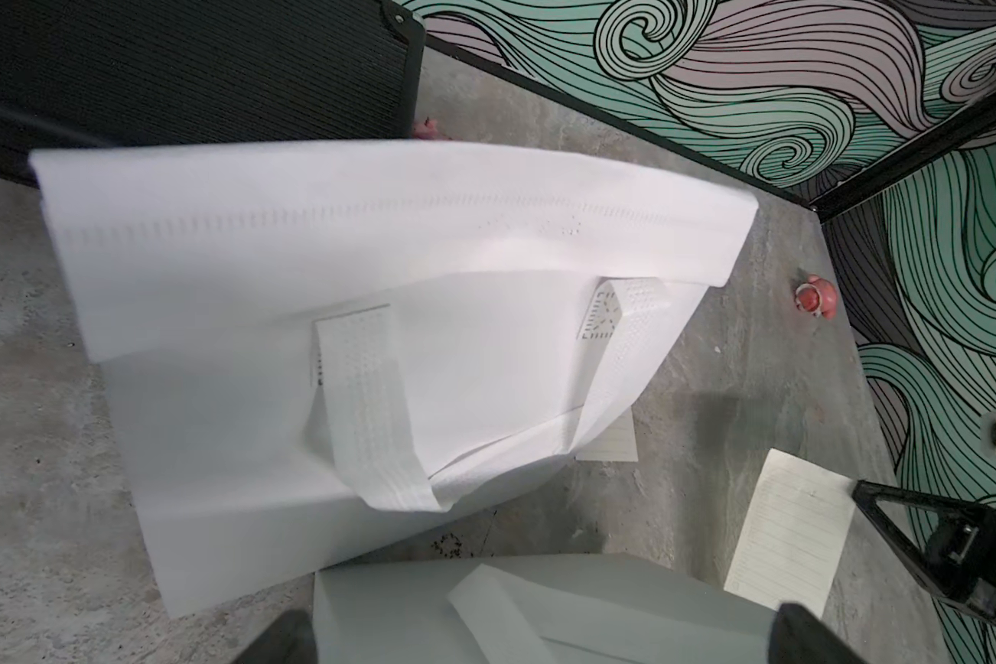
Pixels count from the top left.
As shown by the wrist cam, the gripper reaches the black case at [49, 4] in aim by moving up.
The black case at [49, 4] lies ahead of the gripper tips, along the gripper axis, by 257mm.
To center on the black case at [49, 4], the arm must translate left.
